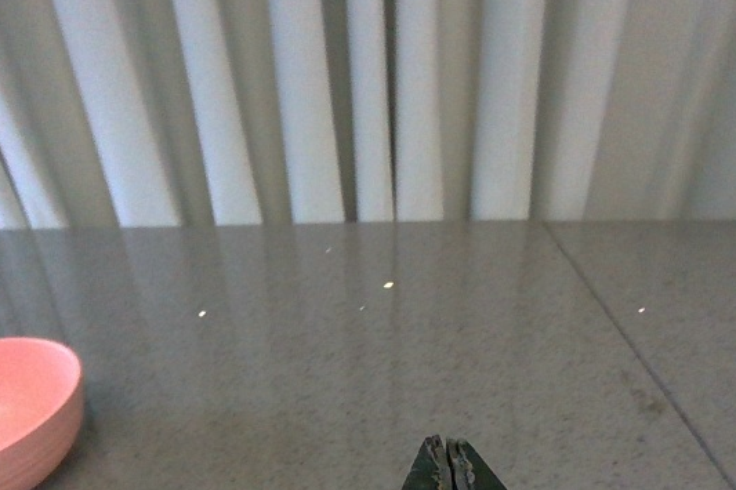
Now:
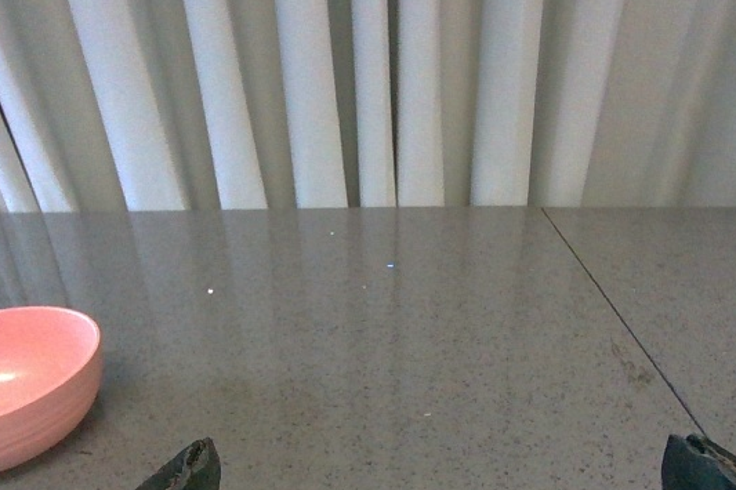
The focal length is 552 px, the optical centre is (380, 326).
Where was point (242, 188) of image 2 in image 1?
[236, 202]
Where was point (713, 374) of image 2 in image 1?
[727, 404]
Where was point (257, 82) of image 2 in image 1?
[251, 94]
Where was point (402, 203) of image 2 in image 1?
[400, 218]
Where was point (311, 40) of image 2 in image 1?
[306, 52]
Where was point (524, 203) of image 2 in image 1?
[525, 217]
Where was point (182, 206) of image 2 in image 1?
[175, 222]
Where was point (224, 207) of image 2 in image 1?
[218, 223]
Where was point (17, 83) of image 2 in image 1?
[4, 97]
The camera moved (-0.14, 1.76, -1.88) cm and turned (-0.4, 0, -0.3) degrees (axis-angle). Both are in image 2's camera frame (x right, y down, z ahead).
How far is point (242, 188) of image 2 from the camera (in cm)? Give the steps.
In image 1: (236, 202)
Lens distortion: small
Corrected for the turn = (236, 202) rotated by (0.4, 0, 0.3) degrees = (236, 197)
Disparity in y = 197 − 188 = 9 px, too small to triangulate
Depth by eye ≈ 71.7 cm
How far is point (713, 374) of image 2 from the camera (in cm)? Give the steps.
In image 1: (727, 404)
Lens distortion: small
Corrected for the turn = (727, 404) rotated by (0.4, 0, 0.3) degrees = (726, 402)
Disparity in y = 402 − 374 = 28 px
Pixels from centre = 402 − 326 = 76 px
Depth = (focal length × move down − pixels from centre × move ahead) ÷ disparity = (552 × 1.76 − 76 × (-1.88)) ÷ 28 = (971.52 − (-142.88)) ÷ 28 = 1114.4 ÷ 28 = 39.8 cm
